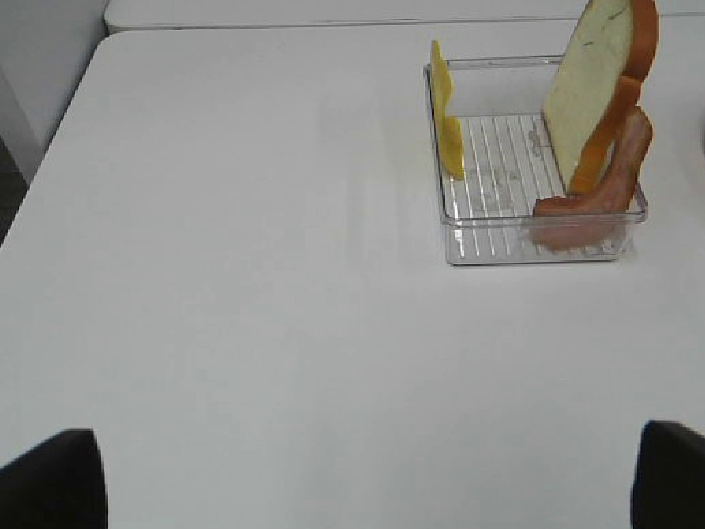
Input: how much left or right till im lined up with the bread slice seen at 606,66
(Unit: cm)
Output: Right 16.8 cm
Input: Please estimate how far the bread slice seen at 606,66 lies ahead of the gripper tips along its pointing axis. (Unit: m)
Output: 0.386 m
